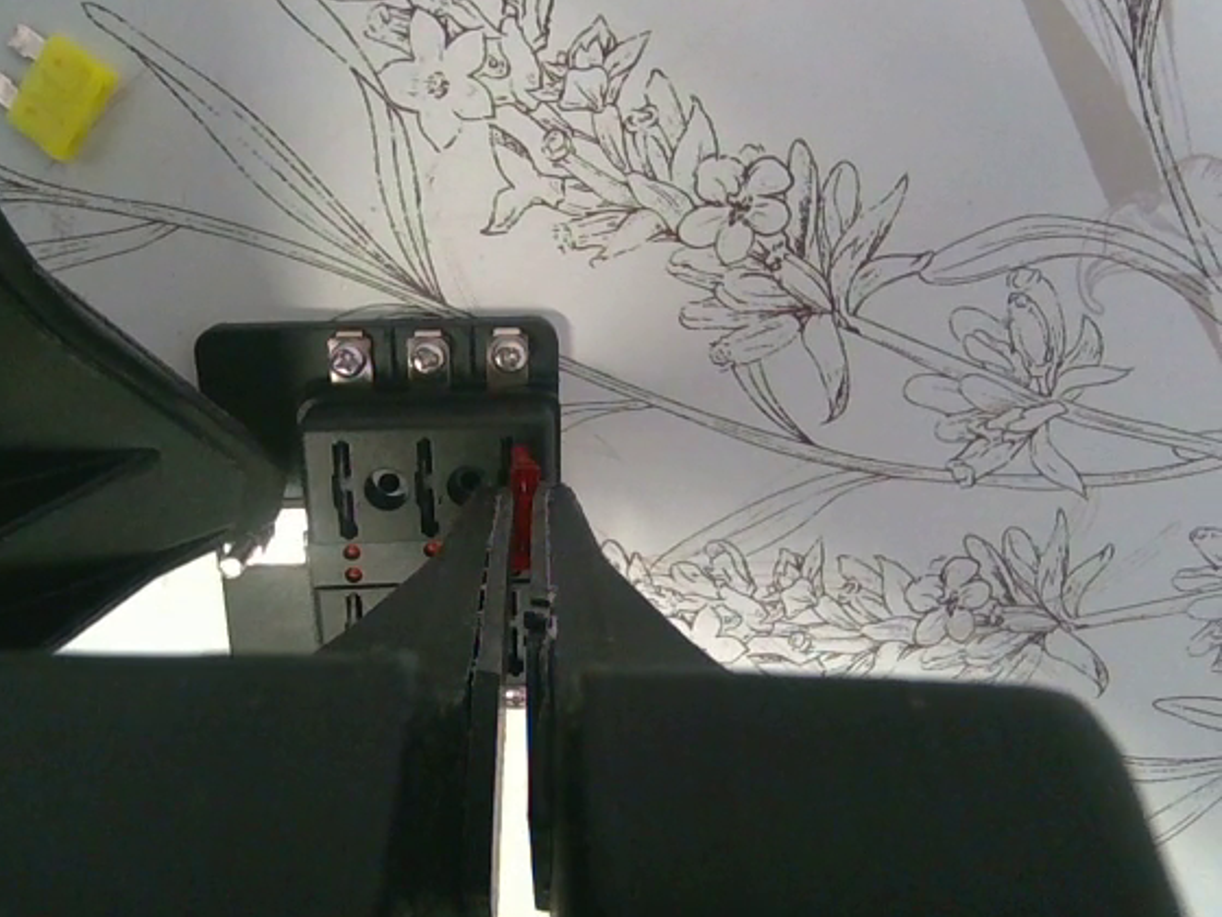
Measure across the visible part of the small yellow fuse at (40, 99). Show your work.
Physical size ≈ 1.9 cm
Edges: (20, 132), (76, 43)
Size in pixels = √((76 − 20)² + (132 − 43)²) = 105 px
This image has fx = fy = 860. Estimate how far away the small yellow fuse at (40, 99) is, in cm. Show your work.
Depth = focal length × physical size ÷ size in pixels = 860 × 1.9 ÷ 105 = 15.6 cm
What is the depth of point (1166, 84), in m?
0.164
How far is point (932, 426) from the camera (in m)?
0.180
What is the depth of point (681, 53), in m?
0.159
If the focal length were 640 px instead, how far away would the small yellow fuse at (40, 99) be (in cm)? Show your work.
Depth = focal length × physical size ÷ size in pixels = 640 × 1.9 ÷ 105 = 11.6 cm
